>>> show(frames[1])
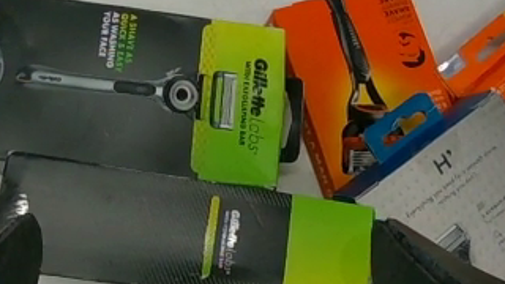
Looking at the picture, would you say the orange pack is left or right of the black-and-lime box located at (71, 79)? right
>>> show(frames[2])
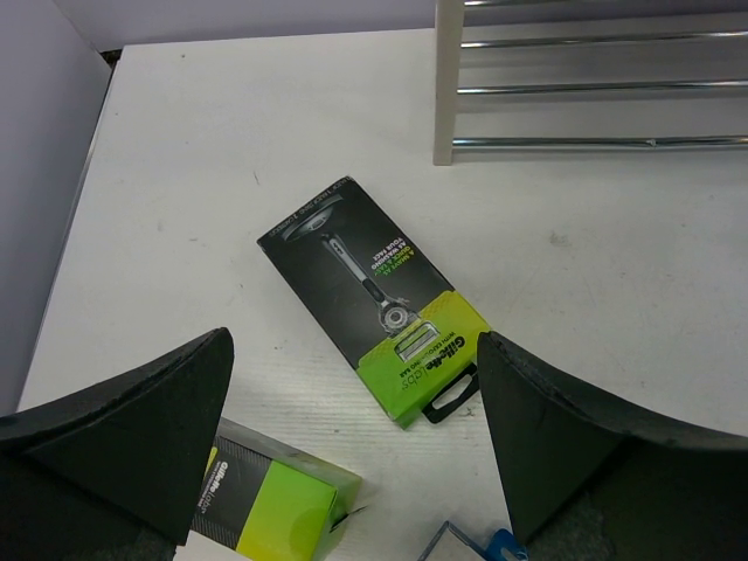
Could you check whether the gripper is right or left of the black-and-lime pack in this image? left
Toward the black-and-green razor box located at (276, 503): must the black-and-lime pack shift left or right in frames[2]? left
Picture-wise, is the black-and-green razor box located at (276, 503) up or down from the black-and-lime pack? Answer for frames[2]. down
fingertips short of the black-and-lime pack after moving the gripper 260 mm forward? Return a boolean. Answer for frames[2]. False
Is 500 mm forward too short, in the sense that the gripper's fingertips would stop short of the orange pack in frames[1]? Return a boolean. False
